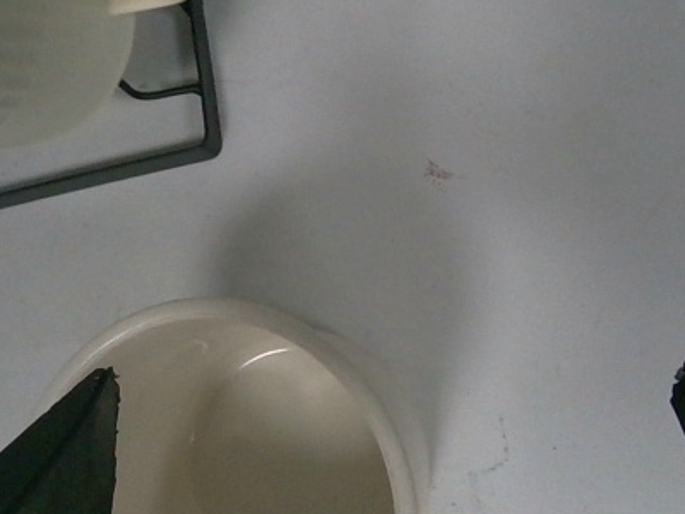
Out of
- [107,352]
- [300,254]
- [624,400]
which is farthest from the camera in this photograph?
[300,254]

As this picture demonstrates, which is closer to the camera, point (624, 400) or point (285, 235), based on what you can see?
point (624, 400)

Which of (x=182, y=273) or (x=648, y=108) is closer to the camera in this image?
(x=648, y=108)

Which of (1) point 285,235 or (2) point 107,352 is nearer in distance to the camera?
(2) point 107,352

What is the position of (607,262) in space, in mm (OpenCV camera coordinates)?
(84, 2, 222)

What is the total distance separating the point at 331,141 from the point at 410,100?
0.032m

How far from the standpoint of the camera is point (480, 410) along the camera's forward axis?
0.733ft

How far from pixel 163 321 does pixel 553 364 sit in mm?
127

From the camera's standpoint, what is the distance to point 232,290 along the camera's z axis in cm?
24.5

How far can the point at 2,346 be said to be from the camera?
25.9cm

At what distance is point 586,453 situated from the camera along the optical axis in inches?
8.49

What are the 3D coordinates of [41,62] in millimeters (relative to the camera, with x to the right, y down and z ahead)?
(-70, -45, 153)

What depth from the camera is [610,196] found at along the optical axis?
0.224 m

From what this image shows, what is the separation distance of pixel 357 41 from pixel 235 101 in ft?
0.167

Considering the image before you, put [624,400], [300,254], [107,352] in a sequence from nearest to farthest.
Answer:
[107,352] → [624,400] → [300,254]

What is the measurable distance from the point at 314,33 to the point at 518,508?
17.8 centimetres

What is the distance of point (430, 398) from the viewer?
8.94 inches

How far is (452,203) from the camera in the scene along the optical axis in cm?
23.4

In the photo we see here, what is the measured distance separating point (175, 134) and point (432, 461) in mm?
148

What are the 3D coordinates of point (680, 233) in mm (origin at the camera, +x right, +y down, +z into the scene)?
(106, -7, 219)

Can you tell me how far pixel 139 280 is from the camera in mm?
253

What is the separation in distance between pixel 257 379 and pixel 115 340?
3.36 inches

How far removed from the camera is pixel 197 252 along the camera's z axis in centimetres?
24.9
